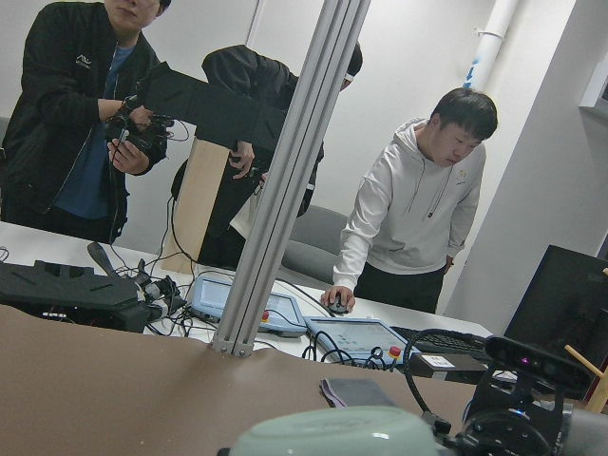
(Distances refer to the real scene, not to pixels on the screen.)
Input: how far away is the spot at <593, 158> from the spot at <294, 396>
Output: roughly 2.45 metres
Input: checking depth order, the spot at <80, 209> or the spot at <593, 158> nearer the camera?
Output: the spot at <80, 209>
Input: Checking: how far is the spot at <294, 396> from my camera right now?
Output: roughly 0.69 metres
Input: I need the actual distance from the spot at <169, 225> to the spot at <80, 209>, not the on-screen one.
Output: roughly 0.34 metres
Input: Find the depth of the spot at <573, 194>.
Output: roughly 2.45 metres
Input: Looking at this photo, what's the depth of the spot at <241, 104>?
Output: roughly 1.21 metres
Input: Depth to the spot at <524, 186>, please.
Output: roughly 2.35 metres
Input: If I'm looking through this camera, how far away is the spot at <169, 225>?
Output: roughly 1.40 metres
